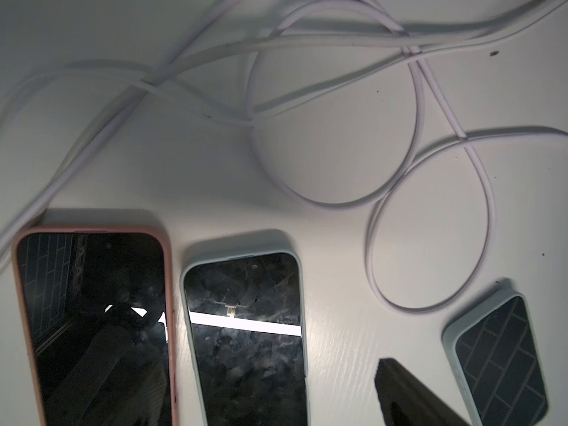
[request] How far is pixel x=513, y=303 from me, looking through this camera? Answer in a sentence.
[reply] That's 197 mm.
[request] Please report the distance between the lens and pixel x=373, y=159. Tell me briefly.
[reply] 158 mm from the camera.
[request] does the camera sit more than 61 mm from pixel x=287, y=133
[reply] Yes.
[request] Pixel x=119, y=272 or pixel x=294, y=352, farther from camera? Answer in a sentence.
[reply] My answer is pixel x=294, y=352.
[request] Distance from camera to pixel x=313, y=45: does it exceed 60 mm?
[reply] Yes.
